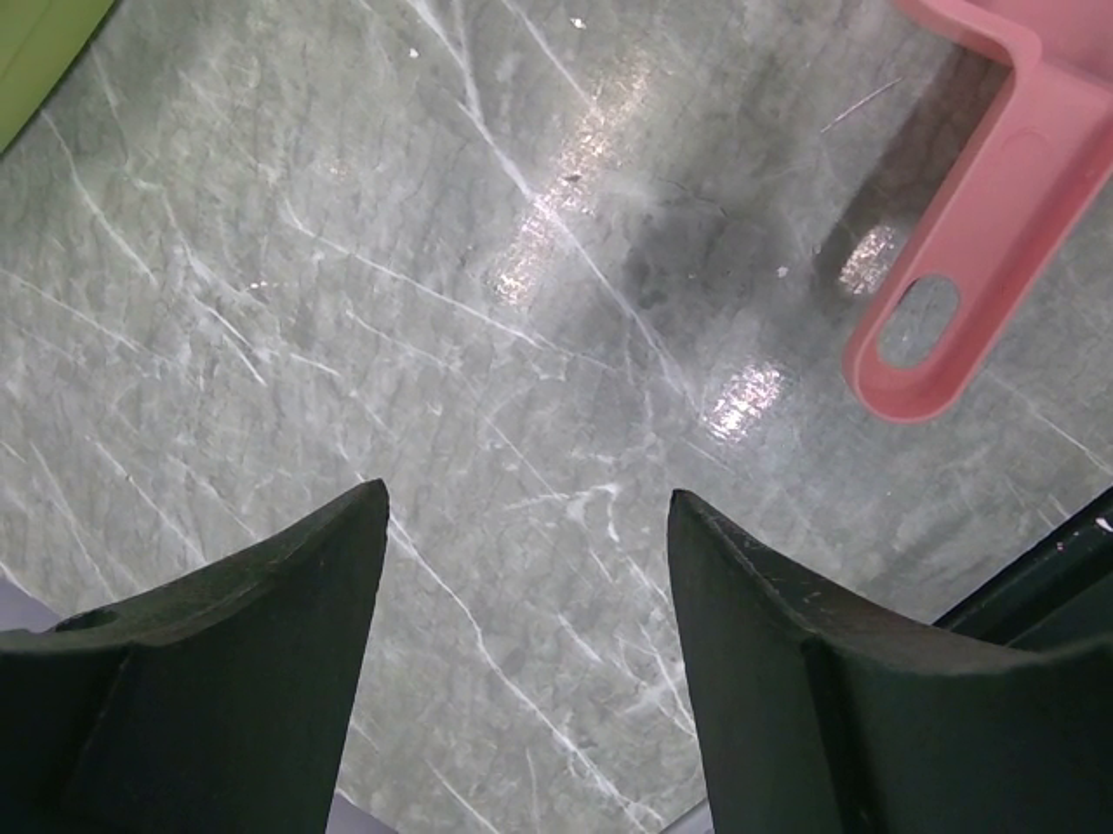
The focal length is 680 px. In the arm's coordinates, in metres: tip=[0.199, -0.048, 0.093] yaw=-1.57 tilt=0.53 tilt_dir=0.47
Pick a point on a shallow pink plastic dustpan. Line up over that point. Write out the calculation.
Shallow pink plastic dustpan: pixel (1033, 165)
Spot straight below the gripper: (607, 373)
Gap right in the image: about 0.099 m
Gap up in the image: about 0.070 m
Image right, in the arm's axes = (cos(yaw), sin(yaw)) = (cos(-1.57), sin(-1.57)) = (0.001, -1.000)
Image up, in the arm's axes = (-sin(yaw), cos(yaw)) = (1.000, 0.001)
Move = gap right * image right + gap up * image up = 0.099 * (0.001, -1.000) + 0.070 * (1.000, 0.001) = (0.070, -0.099) m
Target = tip + move = (0.199, -0.048) + (0.070, -0.099) = (0.269, -0.147) m
Distance to move = sqrt(0.070^2 + (-0.099)^2) = 0.121 m
Lined up before moving (within 0.02 m)? 0.121 >= 0.02, so no
